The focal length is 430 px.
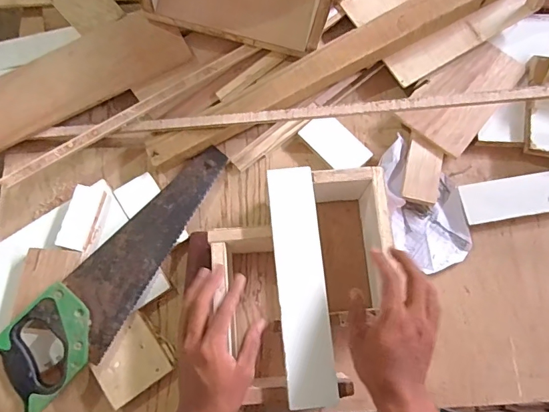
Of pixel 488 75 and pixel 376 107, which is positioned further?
pixel 488 75

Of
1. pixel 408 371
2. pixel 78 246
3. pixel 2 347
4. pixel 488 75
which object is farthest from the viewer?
pixel 488 75

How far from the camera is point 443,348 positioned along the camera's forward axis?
63.0 centimetres

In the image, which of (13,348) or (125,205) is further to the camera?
(125,205)

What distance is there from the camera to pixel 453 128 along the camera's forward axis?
0.70m

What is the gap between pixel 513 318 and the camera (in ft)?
2.10

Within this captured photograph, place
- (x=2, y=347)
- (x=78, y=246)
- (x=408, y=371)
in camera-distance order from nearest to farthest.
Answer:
1. (x=408, y=371)
2. (x=2, y=347)
3. (x=78, y=246)

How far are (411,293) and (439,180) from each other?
0.27 meters

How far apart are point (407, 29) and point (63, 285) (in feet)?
2.14

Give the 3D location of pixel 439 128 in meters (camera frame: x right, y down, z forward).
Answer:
(0.266, -0.124, 0.700)

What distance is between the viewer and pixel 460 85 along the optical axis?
720mm

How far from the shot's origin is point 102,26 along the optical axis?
0.76 metres

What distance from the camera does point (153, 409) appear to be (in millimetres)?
612

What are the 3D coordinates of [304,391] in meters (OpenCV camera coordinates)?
(0.035, 0.216, 0.506)

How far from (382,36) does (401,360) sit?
50.3 centimetres

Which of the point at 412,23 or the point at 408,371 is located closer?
the point at 408,371

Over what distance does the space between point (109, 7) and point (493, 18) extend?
0.66m

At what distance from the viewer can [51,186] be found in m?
0.72

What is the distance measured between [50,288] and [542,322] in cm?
70.9

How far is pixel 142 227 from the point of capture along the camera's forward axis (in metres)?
0.66

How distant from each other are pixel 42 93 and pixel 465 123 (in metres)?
0.69

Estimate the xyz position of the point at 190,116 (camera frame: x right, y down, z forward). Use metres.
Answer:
(-0.142, -0.149, 0.727)

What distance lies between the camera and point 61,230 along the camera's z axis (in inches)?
25.81
